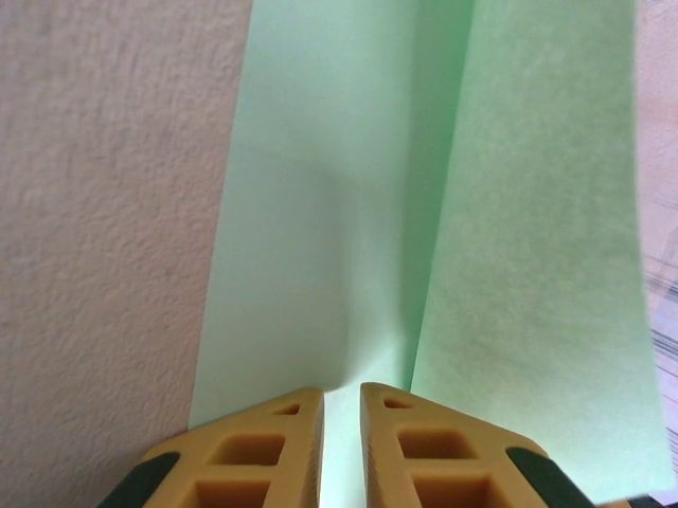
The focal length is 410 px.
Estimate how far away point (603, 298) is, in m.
0.07
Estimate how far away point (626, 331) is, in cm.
7.2
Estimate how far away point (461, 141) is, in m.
0.08
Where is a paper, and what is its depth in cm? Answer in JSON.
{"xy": [535, 348], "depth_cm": 8.1}
